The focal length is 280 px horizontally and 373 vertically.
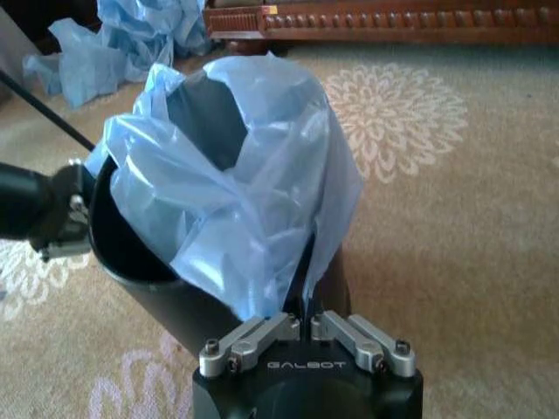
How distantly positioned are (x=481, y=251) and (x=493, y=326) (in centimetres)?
10.5

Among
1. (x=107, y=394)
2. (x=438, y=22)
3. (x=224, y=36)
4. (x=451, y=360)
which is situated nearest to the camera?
(x=451, y=360)

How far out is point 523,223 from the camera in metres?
0.473

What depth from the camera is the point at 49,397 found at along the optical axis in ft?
1.446

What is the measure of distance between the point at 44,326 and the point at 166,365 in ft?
0.904

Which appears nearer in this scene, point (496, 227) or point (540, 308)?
point (540, 308)

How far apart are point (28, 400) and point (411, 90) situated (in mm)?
953

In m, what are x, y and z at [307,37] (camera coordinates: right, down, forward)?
(0.078, -0.423, 0.898)

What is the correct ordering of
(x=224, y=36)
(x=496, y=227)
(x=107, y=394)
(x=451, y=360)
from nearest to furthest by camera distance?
(x=451, y=360)
(x=107, y=394)
(x=496, y=227)
(x=224, y=36)

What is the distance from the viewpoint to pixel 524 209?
0.488 m

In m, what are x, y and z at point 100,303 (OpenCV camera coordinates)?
(-0.347, 0.127, 0.535)

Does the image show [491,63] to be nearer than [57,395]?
No

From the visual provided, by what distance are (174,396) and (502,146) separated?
711 millimetres

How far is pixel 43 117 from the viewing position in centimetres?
115.2

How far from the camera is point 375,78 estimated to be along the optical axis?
85.2cm

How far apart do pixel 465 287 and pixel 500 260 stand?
0.237 ft

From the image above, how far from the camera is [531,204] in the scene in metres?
0.491

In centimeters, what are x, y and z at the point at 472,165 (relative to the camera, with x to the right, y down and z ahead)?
(38.4, -7.5, 57.1)

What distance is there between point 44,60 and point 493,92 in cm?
171.9

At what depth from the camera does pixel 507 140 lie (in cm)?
59.4

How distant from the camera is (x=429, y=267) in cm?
45.9

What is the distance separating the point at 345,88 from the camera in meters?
0.848

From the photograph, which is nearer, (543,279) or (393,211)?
(543,279)
